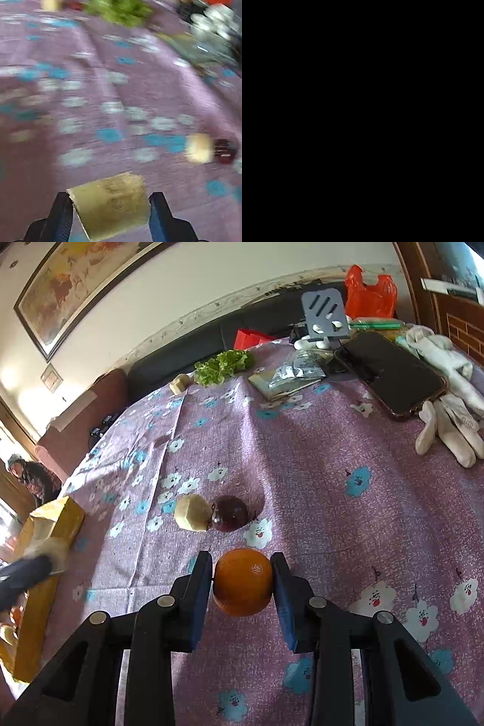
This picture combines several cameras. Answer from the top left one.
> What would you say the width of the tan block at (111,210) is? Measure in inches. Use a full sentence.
Width-wise, the tan block at (111,210) comes in at 1.3 in.
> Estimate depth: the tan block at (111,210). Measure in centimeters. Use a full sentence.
The tan block at (111,210) has a depth from the camera of 10.8 cm.
